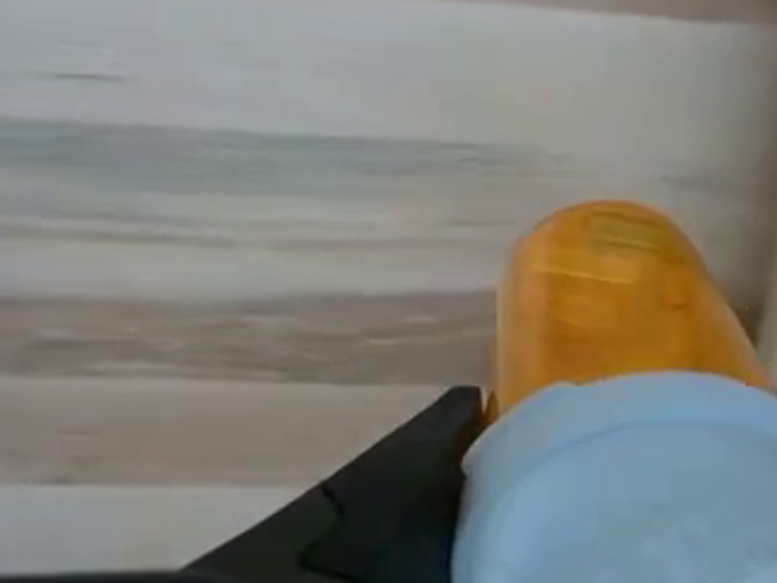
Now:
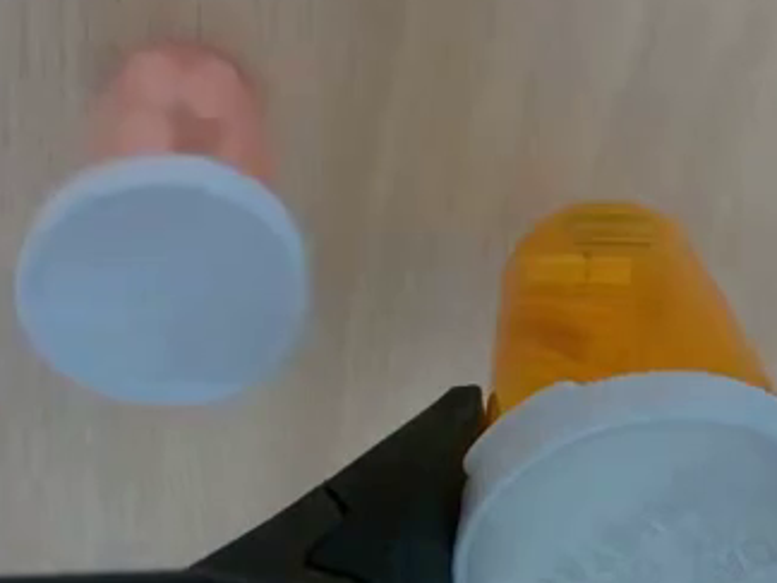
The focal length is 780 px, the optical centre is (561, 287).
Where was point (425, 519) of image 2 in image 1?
on the gripper
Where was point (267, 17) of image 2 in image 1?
out of view
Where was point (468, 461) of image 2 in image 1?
on the gripper
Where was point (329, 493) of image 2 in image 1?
on the gripper
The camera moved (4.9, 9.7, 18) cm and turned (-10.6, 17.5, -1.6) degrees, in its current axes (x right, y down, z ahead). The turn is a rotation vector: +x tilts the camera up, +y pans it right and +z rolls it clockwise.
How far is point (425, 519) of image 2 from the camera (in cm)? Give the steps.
In image 1: it moves with the camera, so can't triangulate
Depth ≈ 7.7 cm
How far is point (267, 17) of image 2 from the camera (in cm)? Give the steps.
In image 1: out of view, so can't triangulate
Depth ≈ 12.1 cm
